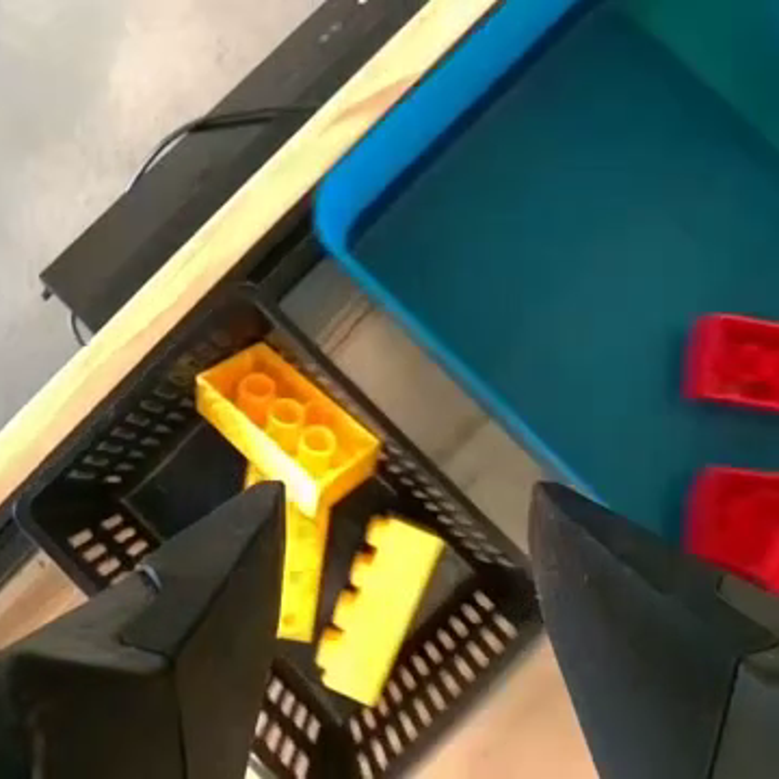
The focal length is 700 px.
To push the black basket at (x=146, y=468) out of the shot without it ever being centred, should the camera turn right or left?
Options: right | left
right
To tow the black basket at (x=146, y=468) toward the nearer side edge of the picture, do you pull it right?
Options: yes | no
no
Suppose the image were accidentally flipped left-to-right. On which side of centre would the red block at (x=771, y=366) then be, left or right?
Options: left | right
left
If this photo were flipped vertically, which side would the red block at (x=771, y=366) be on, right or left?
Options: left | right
right
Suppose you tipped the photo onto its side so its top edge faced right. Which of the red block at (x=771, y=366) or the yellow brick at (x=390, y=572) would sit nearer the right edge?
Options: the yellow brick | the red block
the red block
